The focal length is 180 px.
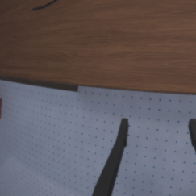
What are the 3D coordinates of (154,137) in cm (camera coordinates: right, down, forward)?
(28.9, 21.5, 91.0)

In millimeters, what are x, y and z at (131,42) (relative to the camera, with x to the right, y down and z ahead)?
(45, -76, 236)

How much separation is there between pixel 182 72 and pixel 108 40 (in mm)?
119

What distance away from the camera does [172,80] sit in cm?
20.4

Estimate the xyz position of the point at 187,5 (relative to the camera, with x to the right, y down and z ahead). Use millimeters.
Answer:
(114, -123, 193)

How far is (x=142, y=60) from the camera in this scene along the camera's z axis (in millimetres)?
226

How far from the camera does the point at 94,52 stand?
0.884 feet

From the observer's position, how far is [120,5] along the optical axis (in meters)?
0.25

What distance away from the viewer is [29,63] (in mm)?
363

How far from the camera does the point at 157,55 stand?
0.705 ft

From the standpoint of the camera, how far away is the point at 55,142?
4.300ft

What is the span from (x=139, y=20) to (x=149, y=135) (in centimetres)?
79.1

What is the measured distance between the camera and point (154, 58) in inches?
8.55

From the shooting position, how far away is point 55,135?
51.61 inches
